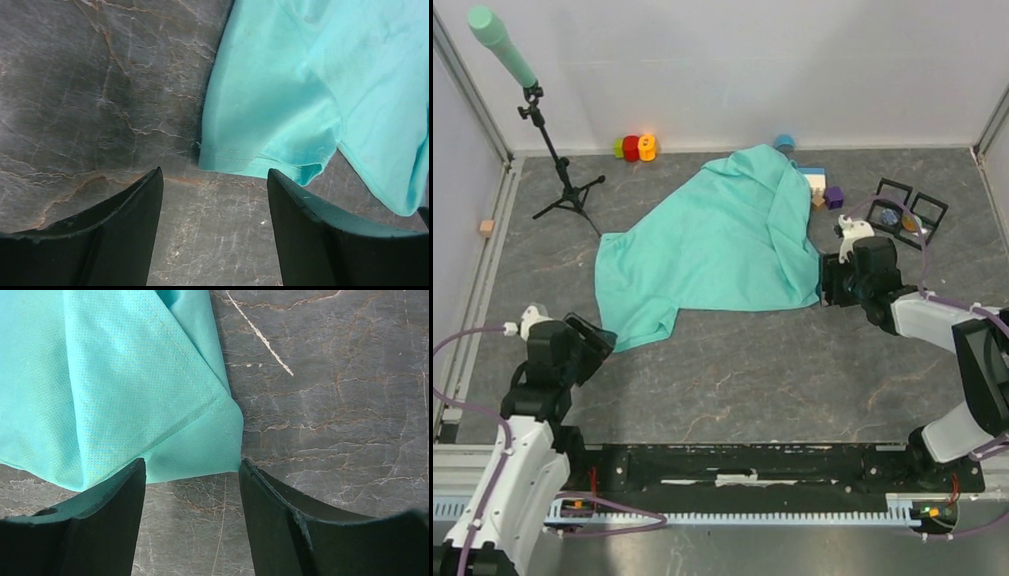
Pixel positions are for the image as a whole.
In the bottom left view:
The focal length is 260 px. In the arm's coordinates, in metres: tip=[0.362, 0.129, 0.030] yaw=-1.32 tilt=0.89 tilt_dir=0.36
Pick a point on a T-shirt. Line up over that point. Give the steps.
T-shirt: pixel (80, 379)
Going straight down, the gripper lands at: (193, 461)
Error right in the picture ~ -0.065 m
Error up in the picture ~ 0.049 m
Picture right, in the arm's axes = (cos(yaw), sin(yaw)) = (cos(-1.32), sin(-1.32)) = (0.248, -0.969)
Picture up, in the arm's axes = (-sin(yaw), cos(yaw)) = (0.969, 0.248)
Move = error right * picture right + error up * picture up = -0.065 * (0.248, -0.969) + 0.049 * (0.969, 0.248) = (0.031, 0.075) m
New position = tip + move = (0.362, 0.129) + (0.031, 0.075) = (0.393, 0.204) m
Length of the move = sqrt(0.031**2 + 0.075**2) = 0.081 m
Lined up already (within 0.02 m)? 0.081 >= 0.02, so no
